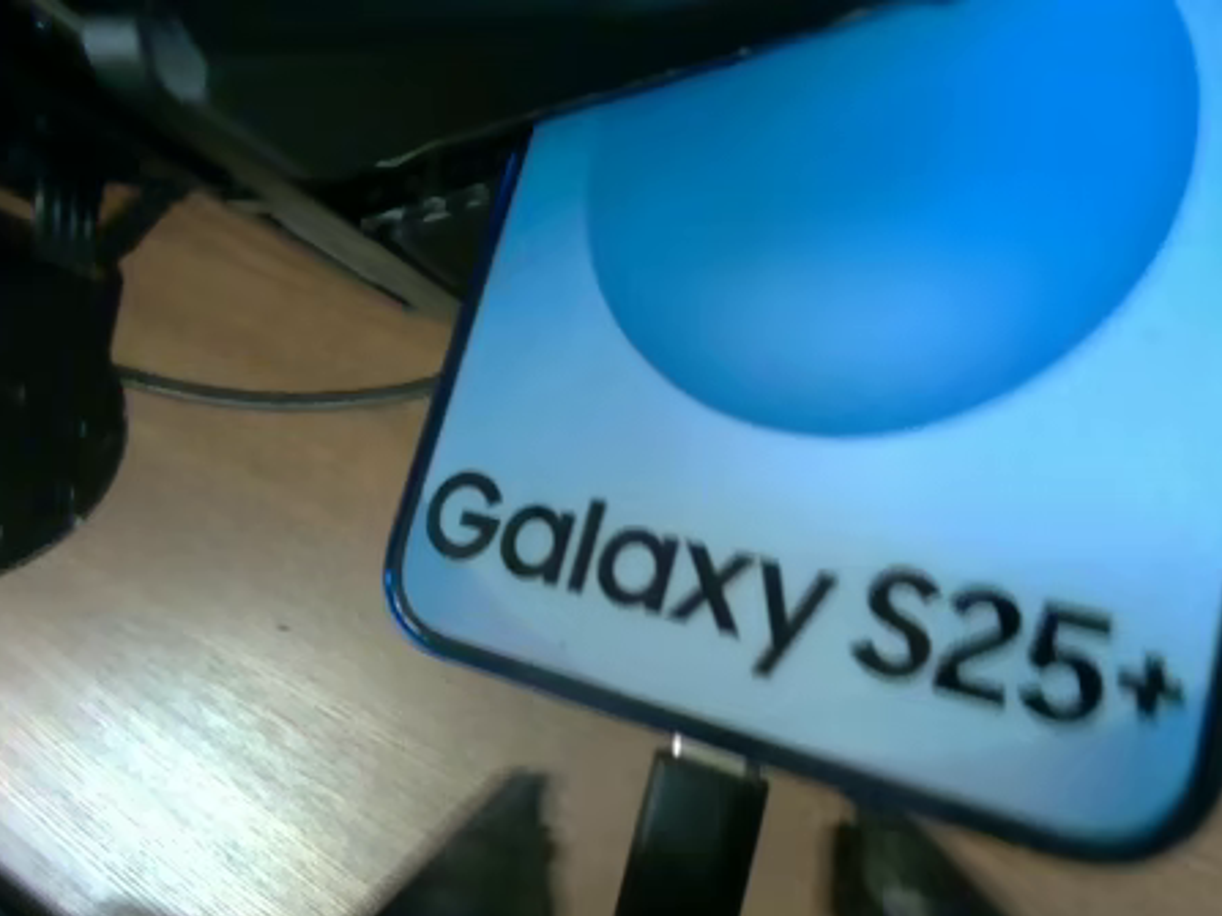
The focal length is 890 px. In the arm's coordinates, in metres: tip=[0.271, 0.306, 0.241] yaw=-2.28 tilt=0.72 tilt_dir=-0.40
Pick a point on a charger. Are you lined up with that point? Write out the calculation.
Charger: pixel (695, 838)
Where the gripper would land if lowered vertically: (698, 815)
Offset right in the image ≈ 0.004 m
Offset up in the image ≈ 0.000 m
Image right, in the arm's axes = (cos(yaw), sin(yaw)) = (cos(-2.28), sin(-2.28)) = (-0.651, -0.759)
Image up, in the arm's axes = (-sin(yaw), cos(yaw)) = (0.759, -0.651)
Move = offset right × image right + offset up × image up = 0.004 × (-0.651, -0.759) + 0.000 × (0.759, -0.651) = (-0.003, -0.003) m
Target = tip + move = (0.271, 0.306) + (-0.003, -0.003) = (0.268, 0.303) m
Length of the move = √((-0.003)² + (-0.003)²) = 0.004 m
Lined up (within 0.02 m)? 0.004 < 0.02, so yes
